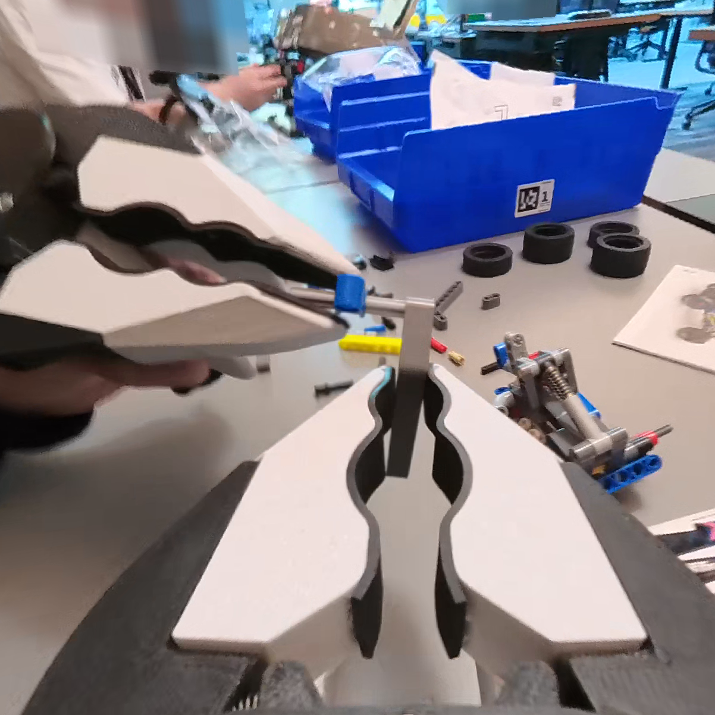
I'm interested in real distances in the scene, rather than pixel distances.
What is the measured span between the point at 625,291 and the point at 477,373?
160mm

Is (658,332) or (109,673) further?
(658,332)

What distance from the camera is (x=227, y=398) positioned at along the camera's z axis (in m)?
0.309

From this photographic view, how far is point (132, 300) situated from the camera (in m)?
0.141

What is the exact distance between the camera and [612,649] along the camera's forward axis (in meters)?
0.056

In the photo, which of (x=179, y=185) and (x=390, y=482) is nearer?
(x=179, y=185)

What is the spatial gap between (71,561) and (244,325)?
16.1 centimetres

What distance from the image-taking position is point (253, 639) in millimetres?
61

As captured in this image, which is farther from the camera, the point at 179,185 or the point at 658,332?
the point at 658,332

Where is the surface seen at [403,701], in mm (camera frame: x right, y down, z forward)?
(16, 116, 148)

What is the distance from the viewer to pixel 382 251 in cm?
47.9

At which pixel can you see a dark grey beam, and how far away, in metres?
(410, 379), 0.130 metres

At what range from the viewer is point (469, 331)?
339 millimetres

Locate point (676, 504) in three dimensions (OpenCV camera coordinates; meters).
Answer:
(0.145, 0.067, 0.196)

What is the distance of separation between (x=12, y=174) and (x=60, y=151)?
0.62 inches

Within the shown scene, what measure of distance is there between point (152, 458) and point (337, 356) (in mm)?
130

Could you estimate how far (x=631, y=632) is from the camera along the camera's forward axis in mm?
57

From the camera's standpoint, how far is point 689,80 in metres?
4.865
